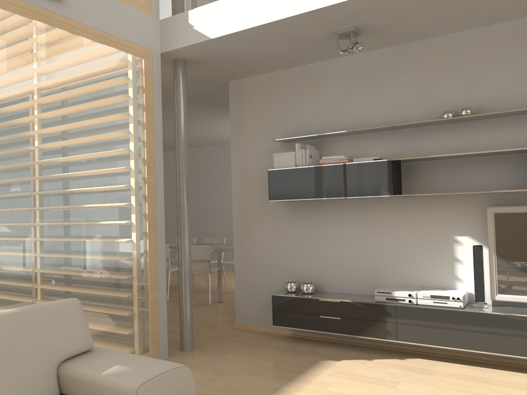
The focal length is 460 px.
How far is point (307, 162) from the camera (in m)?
4.337
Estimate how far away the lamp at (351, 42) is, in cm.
369.3
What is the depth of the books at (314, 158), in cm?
434.3
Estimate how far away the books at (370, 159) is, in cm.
402.9
